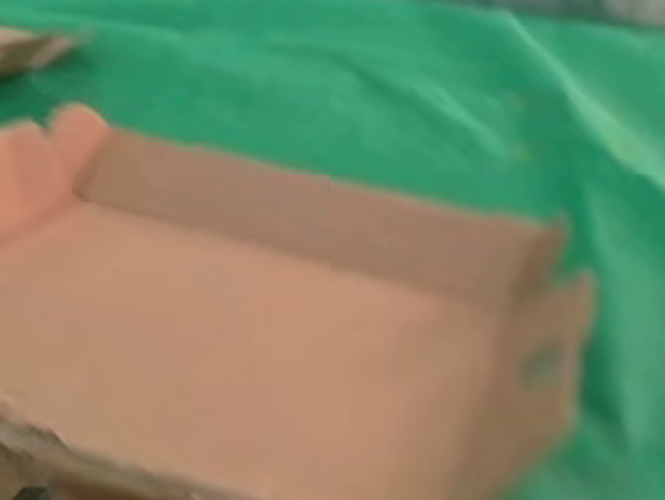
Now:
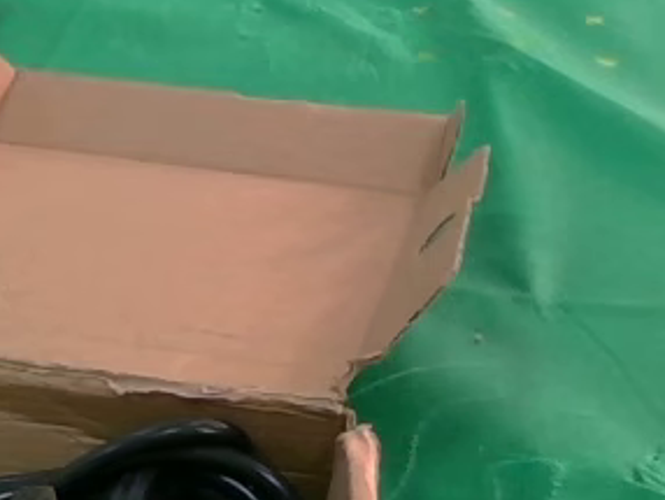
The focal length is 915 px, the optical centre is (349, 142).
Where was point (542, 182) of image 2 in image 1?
[638, 306]
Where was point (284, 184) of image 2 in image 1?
[372, 280]
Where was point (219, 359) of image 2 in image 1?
[307, 481]
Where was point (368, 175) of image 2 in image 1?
[459, 280]
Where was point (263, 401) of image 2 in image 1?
out of view
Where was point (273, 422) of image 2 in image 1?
out of view
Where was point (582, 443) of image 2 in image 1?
out of view
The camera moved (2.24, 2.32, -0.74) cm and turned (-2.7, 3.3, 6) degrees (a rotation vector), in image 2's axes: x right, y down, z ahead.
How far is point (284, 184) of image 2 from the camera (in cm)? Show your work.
In image 1: (372, 280)
Lens distortion: small
Corrected for the turn = (372, 280) rotated by (2.7, -3.3, -6) degrees = (331, 236)
Disparity in y = 236 - 184 = 52 px
Pixels from centre = 236 - 142 = 94 px
Depth = (focal length * move down - pixels from centre * move ahead) / disparity = (915 * 2.32 - 94 * (-0.74)) / 52 = (2122.8 - (-69.56)) / 52 = 2192.36 / 52 = 42.2 cm
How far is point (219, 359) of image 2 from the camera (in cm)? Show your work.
In image 1: (307, 481)
Lens distortion: small
Corrected for the turn = (307, 481) rotated by (2.7, -3.3, -6) degrees = (288, 439)
Disparity in y = 439 - 359 = 80 px
Pixels from centre = 439 - 142 = 297 px
Depth = (focal length * move down - pixels from centre * move ahead) / disparity = (915 * 2.32 - 297 * (-0.74)) / 80 = (2122.8 - (-219.78)) / 80 = 2342.58 / 80 = 29.3 cm
